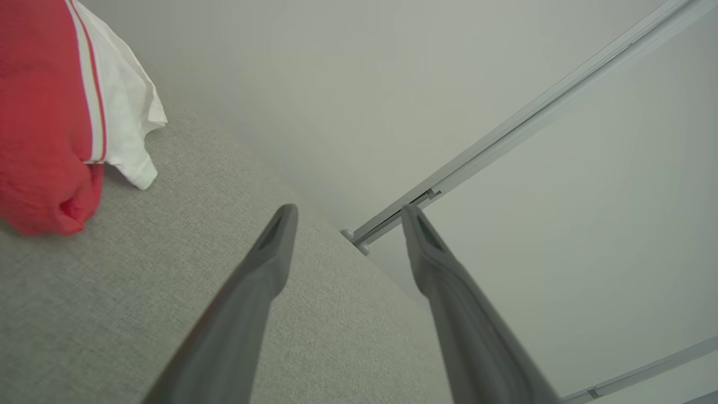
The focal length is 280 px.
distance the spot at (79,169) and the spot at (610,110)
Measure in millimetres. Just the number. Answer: 883
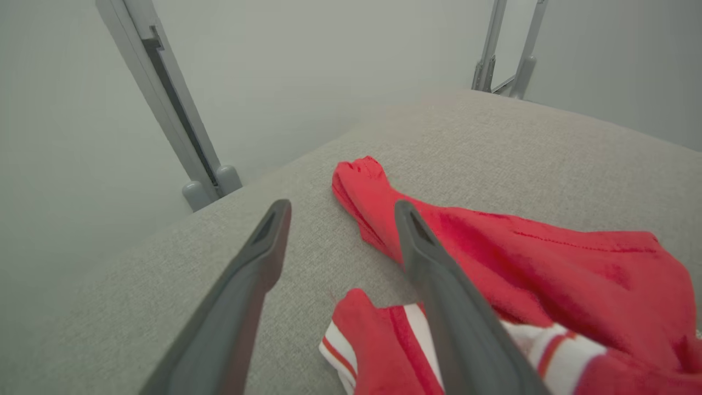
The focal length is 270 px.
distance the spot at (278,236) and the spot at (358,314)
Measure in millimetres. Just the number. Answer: 89
